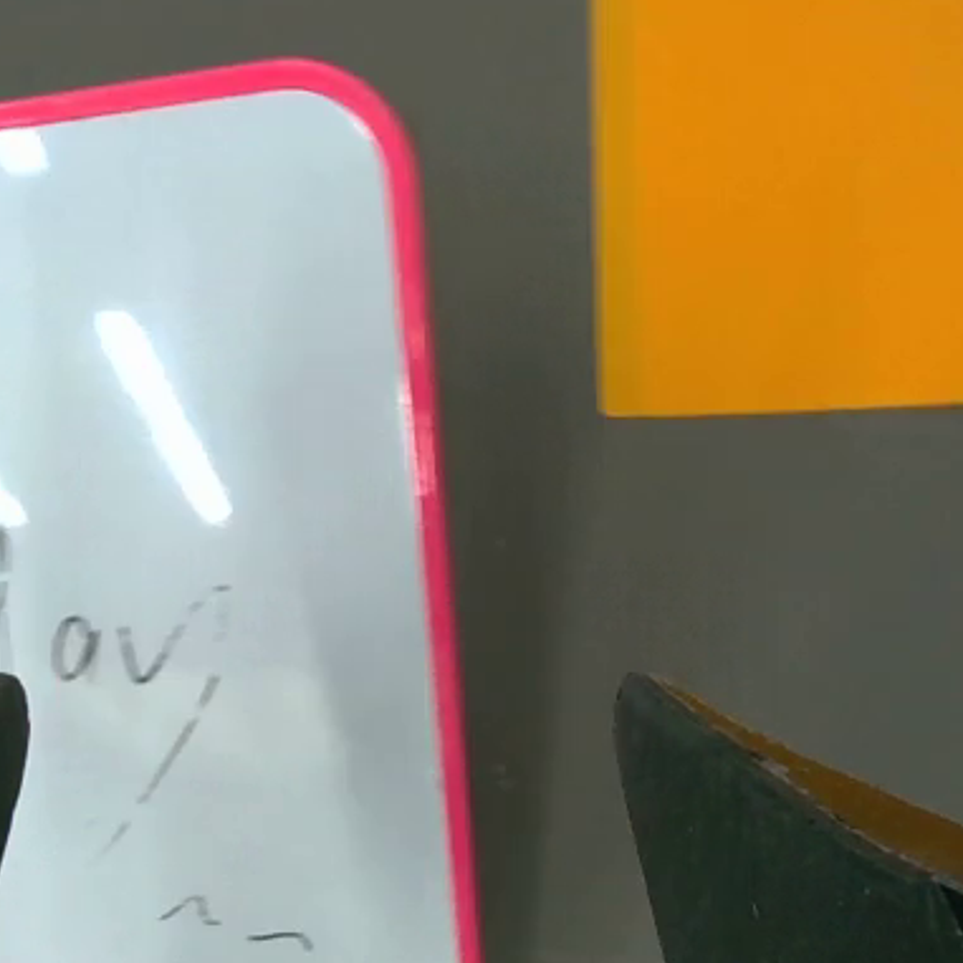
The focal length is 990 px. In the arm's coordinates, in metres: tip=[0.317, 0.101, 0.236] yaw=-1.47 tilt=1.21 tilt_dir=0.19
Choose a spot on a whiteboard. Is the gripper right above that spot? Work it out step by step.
Whiteboard: pixel (44, 393)
Spot straight below the gripper: (426, 775)
Error right in the picture: about -0.081 m
Error up in the picture: about 0.086 m
Picture right, in the arm's axes = (cos(yaw), sin(yaw)) = (cos(-1.47), sin(-1.47)) = (0.101, -0.995)
Picture up, in the arm's axes = (-sin(yaw), cos(yaw)) = (0.995, 0.101)
Move = error right * picture right + error up * picture up = -0.081 * (0.101, -0.995) + 0.086 * (0.995, 0.101) = (0.077, 0.089) m
Goal = tip + move = (0.317, 0.101) + (0.077, 0.089) = (0.394, 0.190) m
Length of the move = sqrt(0.077^2 + 0.089^2) = 0.118 m
Lined up (within 0.02 m)? 0.118 >= 0.02, so no
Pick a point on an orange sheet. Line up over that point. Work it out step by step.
Orange sheet: pixel (875, 152)
Spot straight below the gripper: (426, 775)
Error right in the picture: about 0.168 m
Error up in the picture: about 0.242 m
Picture right, in the arm's axes = (cos(yaw), sin(yaw)) = (cos(-1.47), sin(-1.47)) = (0.101, -0.995)
Picture up, in the arm's axes = (-sin(yaw), cos(yaw)) = (0.995, 0.101)
Move = error right * picture right + error up * picture up = 0.168 * (0.101, -0.995) + 0.242 * (0.995, 0.101) = (0.258, -0.143) m
Goal = tip + move = (0.317, 0.101) + (0.258, -0.143) = (0.575, -0.042) m
Length of the move = sqrt(0.258^2 + (-0.143)^2) = 0.295 m
Lined up to begin with (within 0.02 m)? 0.295 >= 0.02, so no
